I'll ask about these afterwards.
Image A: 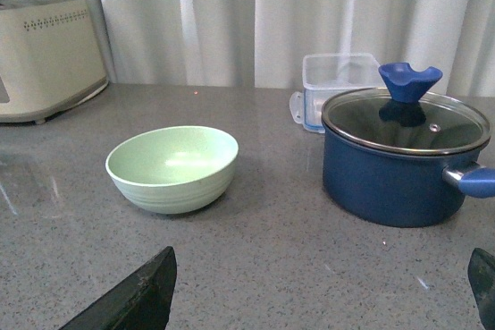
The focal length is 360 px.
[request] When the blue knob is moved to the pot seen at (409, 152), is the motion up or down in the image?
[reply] down
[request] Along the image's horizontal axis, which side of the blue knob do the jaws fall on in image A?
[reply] left
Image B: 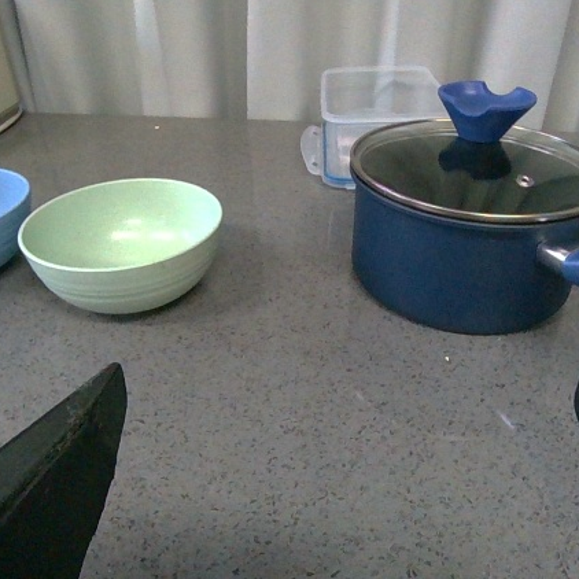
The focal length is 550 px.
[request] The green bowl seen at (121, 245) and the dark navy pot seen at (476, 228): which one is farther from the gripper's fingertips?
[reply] green bowl
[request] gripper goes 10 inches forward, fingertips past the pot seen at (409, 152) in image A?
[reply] Yes
